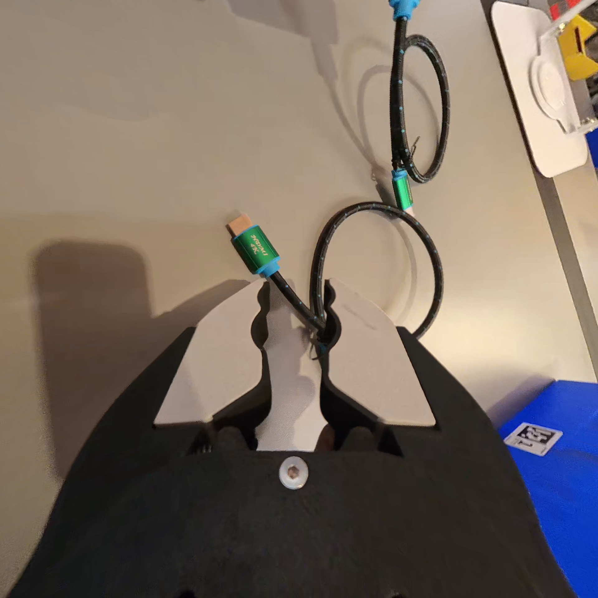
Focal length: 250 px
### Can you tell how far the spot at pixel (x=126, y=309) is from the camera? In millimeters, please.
About 140 mm.

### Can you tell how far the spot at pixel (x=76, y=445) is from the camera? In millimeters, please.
About 127 mm.

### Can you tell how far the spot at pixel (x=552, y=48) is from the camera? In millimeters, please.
About 361 mm.

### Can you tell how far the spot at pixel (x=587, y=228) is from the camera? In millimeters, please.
About 377 mm.

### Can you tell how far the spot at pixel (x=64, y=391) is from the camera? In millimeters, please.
About 126 mm.

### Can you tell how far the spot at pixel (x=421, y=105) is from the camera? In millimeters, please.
About 250 mm.

